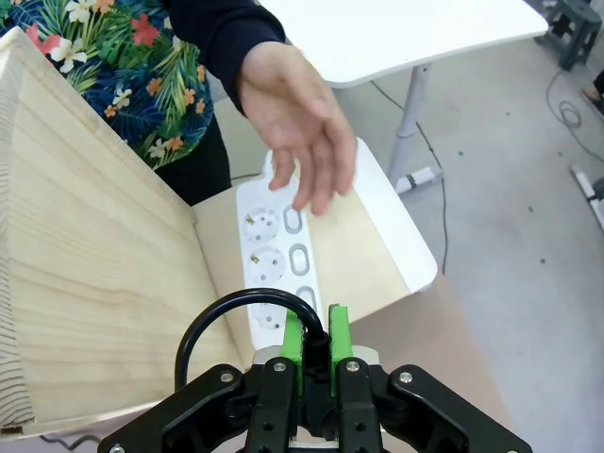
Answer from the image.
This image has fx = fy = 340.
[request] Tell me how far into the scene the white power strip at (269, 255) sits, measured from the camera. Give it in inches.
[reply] The white power strip at (269, 255) lies at roughly 14.3 inches from the camera.
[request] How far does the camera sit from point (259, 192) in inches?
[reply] The distance between the lens and point (259, 192) is 15.2 inches.
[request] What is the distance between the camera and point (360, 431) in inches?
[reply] Relative to the camera, point (360, 431) sits at a depth of 2.9 inches.
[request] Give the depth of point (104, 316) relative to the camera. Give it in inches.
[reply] From the look of it, point (104, 316) is 5.6 inches from the camera.
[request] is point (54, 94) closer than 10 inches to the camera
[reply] yes
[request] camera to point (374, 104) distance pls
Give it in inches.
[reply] Measured from the camera, point (374, 104) is 61.4 inches away.
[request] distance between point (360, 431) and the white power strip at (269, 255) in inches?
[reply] Between point (360, 431) and the white power strip at (269, 255), the distance is 11.6 inches.
